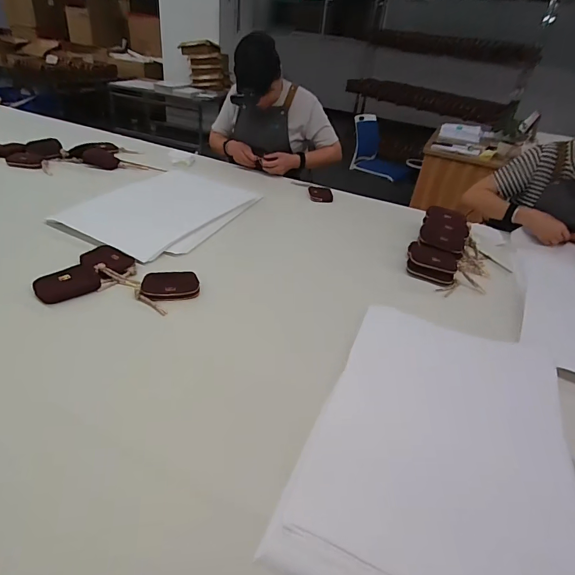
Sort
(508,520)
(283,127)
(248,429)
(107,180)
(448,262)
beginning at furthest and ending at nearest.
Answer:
1. (283,127)
2. (107,180)
3. (448,262)
4. (248,429)
5. (508,520)

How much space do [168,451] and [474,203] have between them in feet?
4.208

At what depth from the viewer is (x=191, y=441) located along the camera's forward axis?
0.622 metres

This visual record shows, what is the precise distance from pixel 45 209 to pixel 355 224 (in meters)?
0.988

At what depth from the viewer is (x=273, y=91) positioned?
144.2cm

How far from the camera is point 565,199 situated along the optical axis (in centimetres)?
132.0

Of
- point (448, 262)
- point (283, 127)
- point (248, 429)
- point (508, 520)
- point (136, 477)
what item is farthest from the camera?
point (283, 127)

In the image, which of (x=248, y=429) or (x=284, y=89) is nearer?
(x=248, y=429)

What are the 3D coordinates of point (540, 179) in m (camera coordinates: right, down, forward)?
(0.856, -0.364, 1.310)

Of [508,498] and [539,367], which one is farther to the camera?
[539,367]

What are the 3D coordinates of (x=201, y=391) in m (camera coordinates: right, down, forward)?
(-0.151, 0.181, 0.661)

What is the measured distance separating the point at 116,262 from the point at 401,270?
0.690m

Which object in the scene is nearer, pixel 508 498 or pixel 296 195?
pixel 508 498

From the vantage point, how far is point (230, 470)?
617mm

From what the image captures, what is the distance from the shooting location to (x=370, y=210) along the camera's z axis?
1.281m

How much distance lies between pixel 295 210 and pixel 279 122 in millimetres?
477

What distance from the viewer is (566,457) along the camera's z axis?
0.564 m

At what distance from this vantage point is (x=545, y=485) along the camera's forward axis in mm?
528

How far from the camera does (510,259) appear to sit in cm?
117.7

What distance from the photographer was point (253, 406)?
2.190ft

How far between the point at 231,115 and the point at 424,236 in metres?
1.032

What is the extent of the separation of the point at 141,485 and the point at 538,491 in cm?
56.3

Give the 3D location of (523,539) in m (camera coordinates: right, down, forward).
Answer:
(0.297, 0.318, 0.479)
